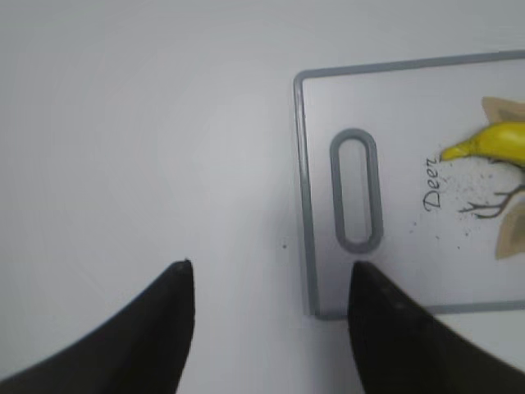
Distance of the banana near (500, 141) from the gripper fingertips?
Distance from the claw tips to the banana near (500, 141) is estimated at 11 inches.
